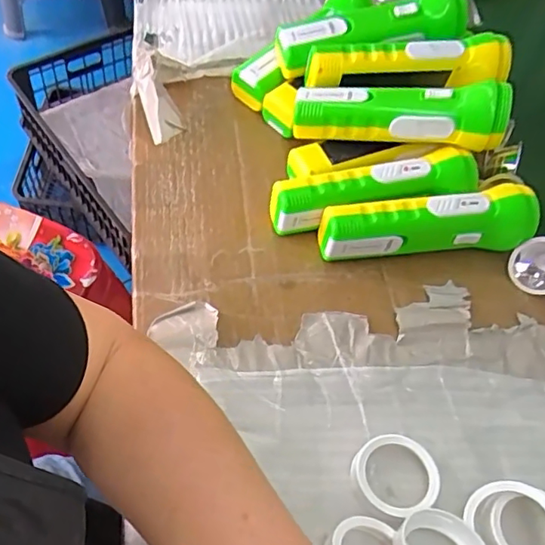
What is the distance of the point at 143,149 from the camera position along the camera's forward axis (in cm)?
48.4

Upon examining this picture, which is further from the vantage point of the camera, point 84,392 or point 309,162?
point 309,162

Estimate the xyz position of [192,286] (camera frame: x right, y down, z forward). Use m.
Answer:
(-0.063, 0.012, 0.420)

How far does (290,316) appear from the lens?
41.9cm

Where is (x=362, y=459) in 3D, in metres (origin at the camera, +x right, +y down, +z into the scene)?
(0.056, 0.121, 0.350)

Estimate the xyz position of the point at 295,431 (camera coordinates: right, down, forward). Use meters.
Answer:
(0.014, 0.108, 0.366)

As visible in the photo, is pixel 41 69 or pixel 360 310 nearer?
pixel 360 310

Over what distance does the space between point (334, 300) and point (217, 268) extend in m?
0.093

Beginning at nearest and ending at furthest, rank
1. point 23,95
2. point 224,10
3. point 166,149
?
1. point 166,149
2. point 224,10
3. point 23,95

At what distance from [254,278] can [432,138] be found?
16.7cm

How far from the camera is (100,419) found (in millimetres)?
252

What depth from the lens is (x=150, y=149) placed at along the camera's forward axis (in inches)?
19.06

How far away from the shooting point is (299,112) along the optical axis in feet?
1.459

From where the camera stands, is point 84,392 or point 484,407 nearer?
point 84,392

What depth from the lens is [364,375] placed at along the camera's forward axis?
1.300ft

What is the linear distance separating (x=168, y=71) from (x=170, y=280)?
0.191 meters

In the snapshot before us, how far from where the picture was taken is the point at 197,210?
452mm

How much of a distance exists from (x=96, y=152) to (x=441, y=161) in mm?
887

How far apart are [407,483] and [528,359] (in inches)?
5.15

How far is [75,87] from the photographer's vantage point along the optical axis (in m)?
1.166

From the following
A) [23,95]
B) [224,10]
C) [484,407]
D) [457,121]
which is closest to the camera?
[484,407]

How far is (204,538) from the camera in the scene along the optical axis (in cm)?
21.1

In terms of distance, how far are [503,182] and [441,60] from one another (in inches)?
3.94
